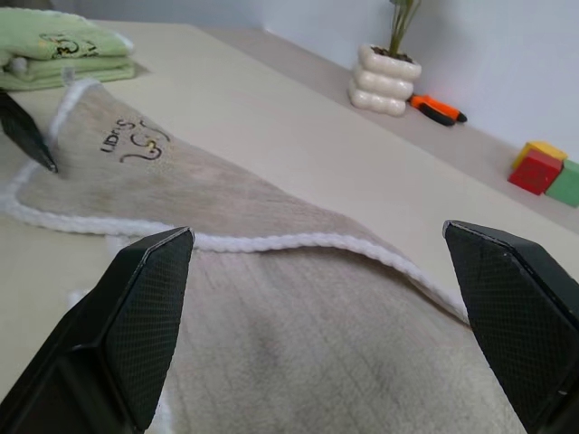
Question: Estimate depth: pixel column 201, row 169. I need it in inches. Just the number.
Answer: 11.9

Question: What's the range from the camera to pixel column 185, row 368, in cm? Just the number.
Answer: 16.9

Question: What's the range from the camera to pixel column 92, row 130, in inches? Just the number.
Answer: 11.9

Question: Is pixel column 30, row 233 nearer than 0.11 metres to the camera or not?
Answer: No

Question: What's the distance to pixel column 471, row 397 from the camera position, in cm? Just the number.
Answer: 19.0

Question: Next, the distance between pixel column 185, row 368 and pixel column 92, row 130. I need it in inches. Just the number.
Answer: 9.1

